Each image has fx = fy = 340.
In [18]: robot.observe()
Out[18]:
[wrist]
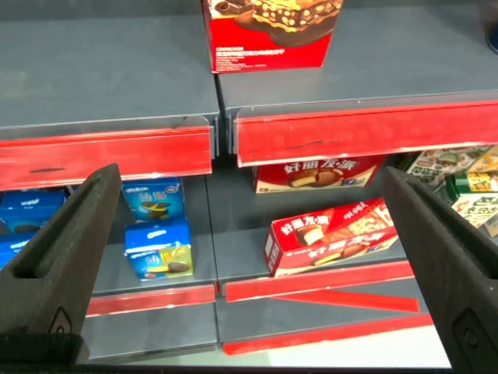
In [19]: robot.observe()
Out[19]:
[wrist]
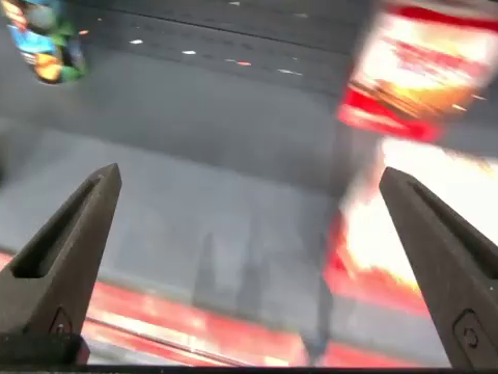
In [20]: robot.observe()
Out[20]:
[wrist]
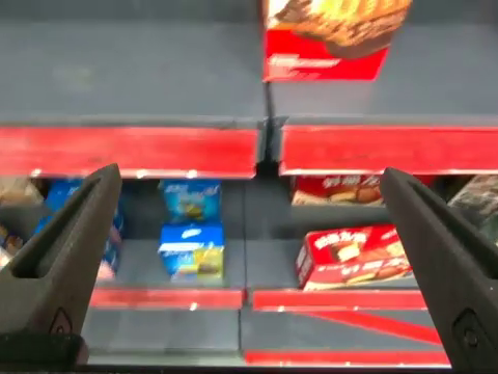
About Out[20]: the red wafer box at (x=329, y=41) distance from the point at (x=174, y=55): 14.2 centimetres
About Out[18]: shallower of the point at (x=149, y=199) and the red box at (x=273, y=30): the red box at (x=273, y=30)
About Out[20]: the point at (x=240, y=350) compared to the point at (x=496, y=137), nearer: the point at (x=496, y=137)
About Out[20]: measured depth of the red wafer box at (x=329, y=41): 26.8 centimetres
